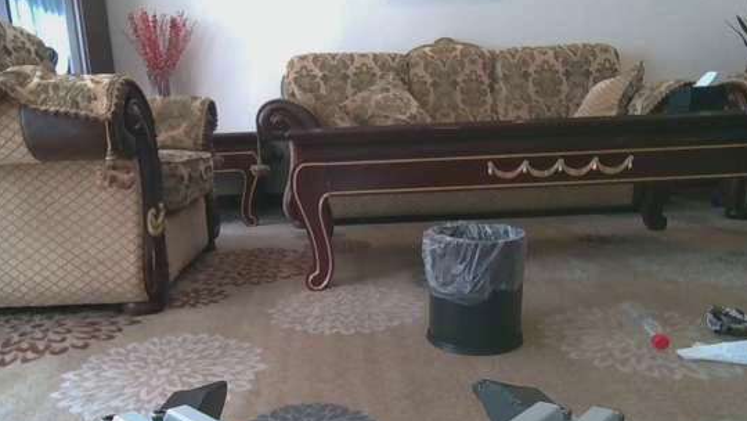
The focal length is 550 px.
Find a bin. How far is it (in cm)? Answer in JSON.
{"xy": [472, 259], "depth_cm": 117.2}
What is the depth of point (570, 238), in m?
2.36
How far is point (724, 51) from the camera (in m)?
3.54
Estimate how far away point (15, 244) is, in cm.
151.1
